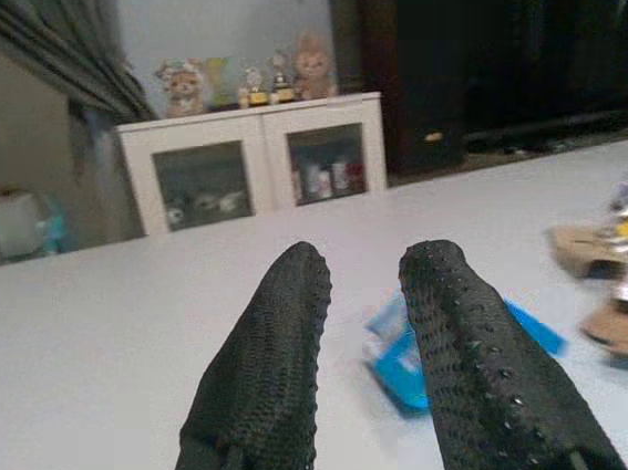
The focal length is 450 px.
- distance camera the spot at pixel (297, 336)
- That's 6.9 centimetres.
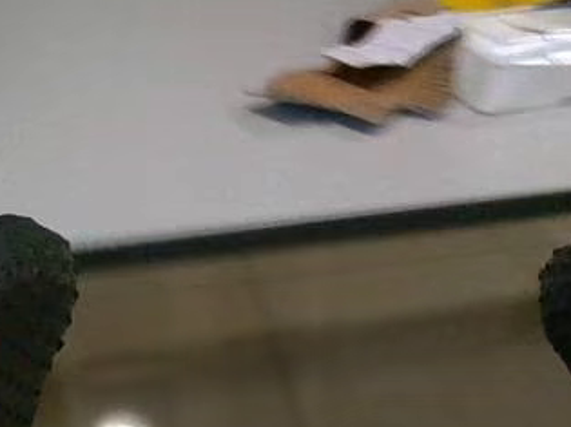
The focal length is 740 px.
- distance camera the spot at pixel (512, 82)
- That's 40.5 centimetres.
